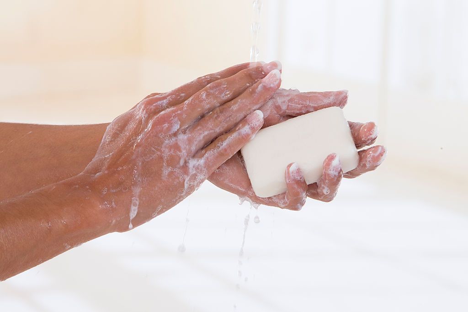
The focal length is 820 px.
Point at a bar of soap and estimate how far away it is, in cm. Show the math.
Location: (298, 149)
Opposite edges: (247, 170), (349, 129)
Span in the image = sqrt((349 - 247)^2 + (170 - 129)^2) = 110 px
Real span: about 8.5 cm
Distance from the camera = focal length * real span / span in the image = 820 * 8.5 / 110 = 63.4 cm
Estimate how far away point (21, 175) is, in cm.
66.7
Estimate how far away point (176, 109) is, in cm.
62.7
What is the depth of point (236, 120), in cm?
64.1
